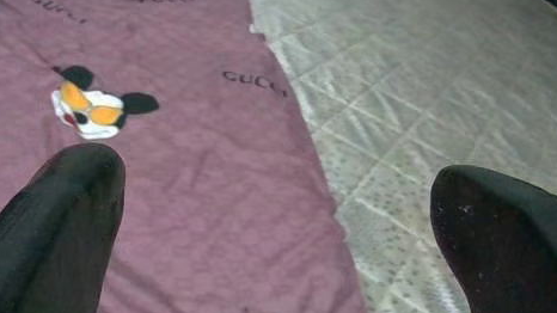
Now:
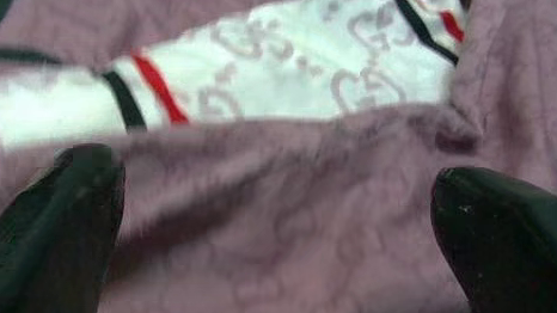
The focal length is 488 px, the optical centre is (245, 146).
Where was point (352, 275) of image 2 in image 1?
out of view
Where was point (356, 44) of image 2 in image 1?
out of view
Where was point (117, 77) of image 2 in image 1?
out of view
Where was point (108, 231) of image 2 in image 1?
on the gripper
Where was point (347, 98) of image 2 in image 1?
out of view
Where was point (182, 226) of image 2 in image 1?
out of view
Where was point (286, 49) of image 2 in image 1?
out of view
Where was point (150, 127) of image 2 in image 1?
out of view
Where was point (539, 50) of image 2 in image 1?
out of view
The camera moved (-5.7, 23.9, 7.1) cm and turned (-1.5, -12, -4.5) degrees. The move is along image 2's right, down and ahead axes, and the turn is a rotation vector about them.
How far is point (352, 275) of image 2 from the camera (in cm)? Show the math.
In image 1: out of view, so can't triangulate
Depth ≈ 15.3 cm
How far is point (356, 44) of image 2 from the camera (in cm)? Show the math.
In image 1: out of view, so can't triangulate
Depth ≈ 26.0 cm
